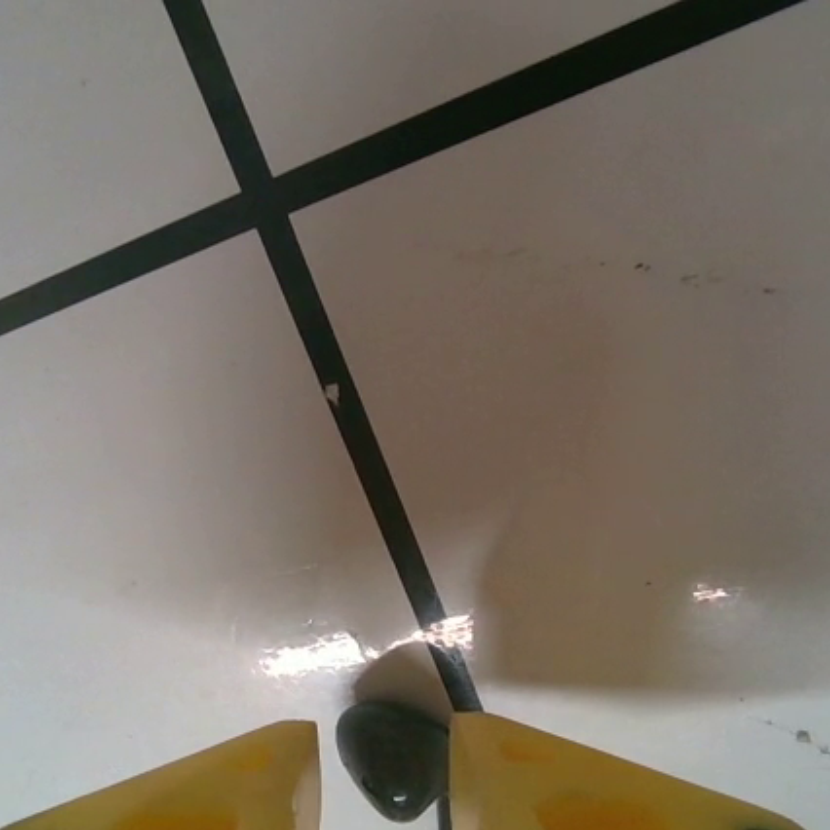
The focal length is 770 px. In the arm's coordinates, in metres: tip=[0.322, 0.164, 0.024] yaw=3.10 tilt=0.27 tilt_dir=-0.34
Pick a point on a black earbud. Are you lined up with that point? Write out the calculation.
Black earbud: pixel (392, 756)
Going straight down, the gripper lands at: (402, 704)
Error right in the image: about -0.001 m
Error up in the image: about -0.006 m
Image right, in the arm's axes = (cos(yaw), sin(yaw)) = (cos(3.10), sin(3.10)) = (-0.999, 0.042)
Image up, in the arm's axes = (-sin(yaw), cos(yaw)) = (-0.042, -0.999)
Move = error right * image right + error up * image up = -0.001 * (-0.999, 0.042) + (-0.006) * (-0.042, -0.999) = (0.001, 0.006) m
New position = tip + move = (0.322, 0.164) + (0.001, 0.006) = (0.323, 0.170) m
Distance to move = sqrt(0.001^2 + 0.006^2) = 0.006 m
Lined up (within 0.02 m)? 0.006 < 0.02, so yes
